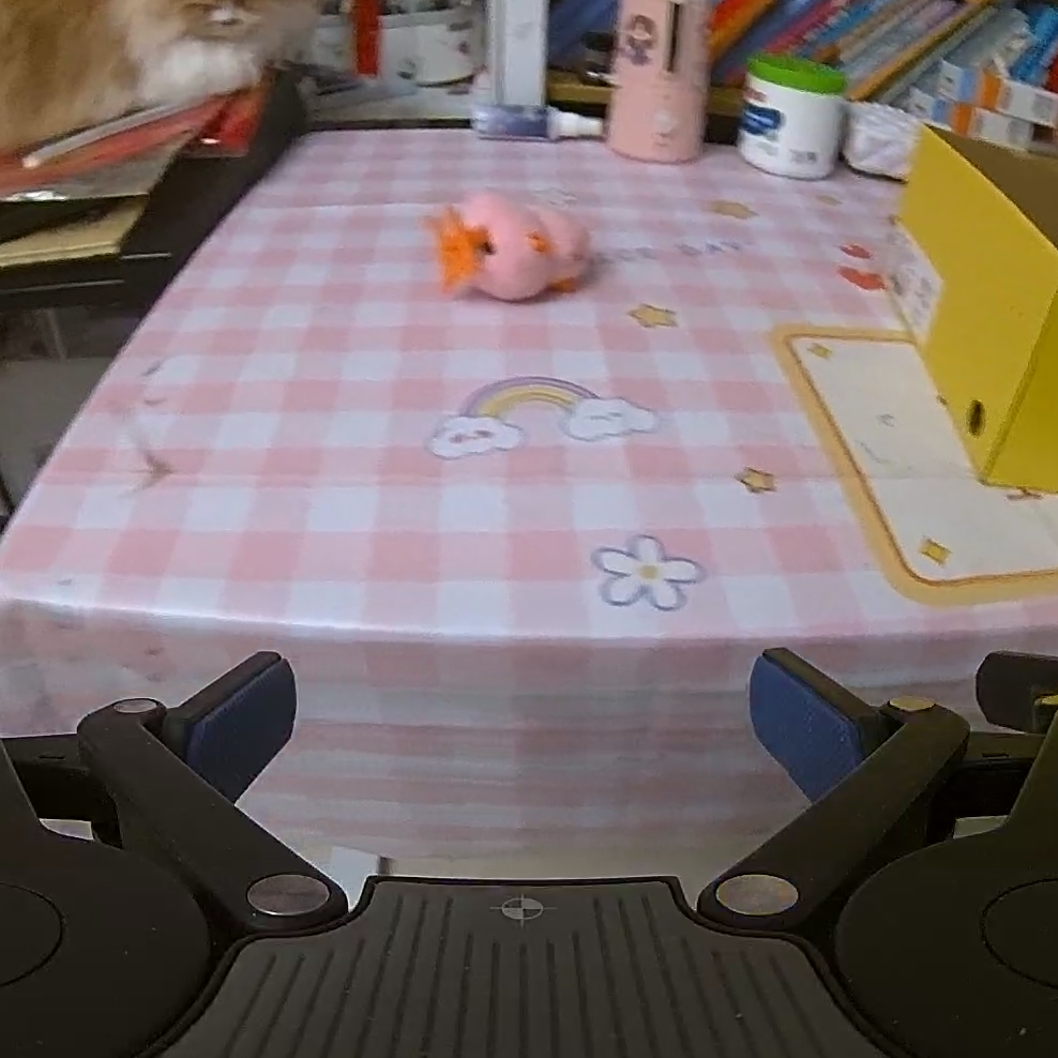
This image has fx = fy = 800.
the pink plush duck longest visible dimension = 4in
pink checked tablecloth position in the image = (350, 416)
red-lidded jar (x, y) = not in frame
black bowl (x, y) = not in the image
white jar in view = yes
